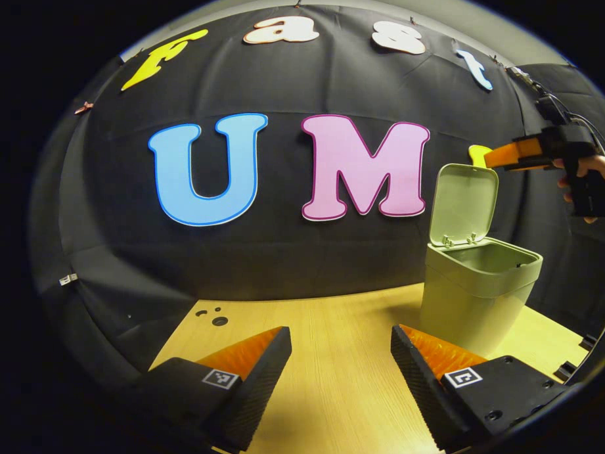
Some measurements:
Q: Could you tell me how far apart the spot at pixel column 240, row 186 and the pale green garbage bin at pixel column 477, row 300 really are? No need to be exact. Tell me briefly.
A: Just about 55 cm.
Q: Report the point-to-point distance between the spot at pixel column 303, row 392 and the wooden table at pixel column 336, row 387. No need to be exact. Tell me briefly.
A: That's roughly 7 cm.
Q: From the camera, how far is the pale green garbage bin at pixel column 477, row 300? No need to be exact. Tell me briefly.
A: Roughly 22 cm.
Q: The spot at pixel column 276, row 299 and the spot at pixel column 303, row 392: which of them is farther from the lens? Tell me briefly.
A: That's the spot at pixel column 276, row 299.
Q: Is the spot at pixel column 245, row 304 more distant from the camera than 130 cm?
A: No.
Q: How far away from the viewer does the spot at pixel column 234, row 354 sit? No need to be exact. Tell me briefly.
A: That's 10 cm.
